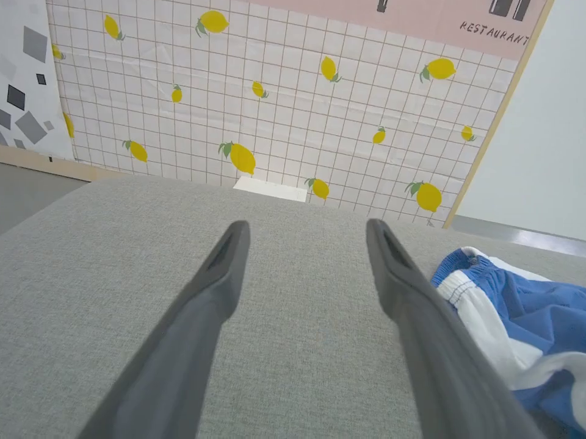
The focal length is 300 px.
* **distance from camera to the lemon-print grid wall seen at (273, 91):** 31.7 in
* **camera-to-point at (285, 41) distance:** 29.1 in
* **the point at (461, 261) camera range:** 12.1 in
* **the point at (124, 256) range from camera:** 11.1 in
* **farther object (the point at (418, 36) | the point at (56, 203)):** the point at (418, 36)
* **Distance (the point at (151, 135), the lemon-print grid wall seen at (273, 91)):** 16.1 in
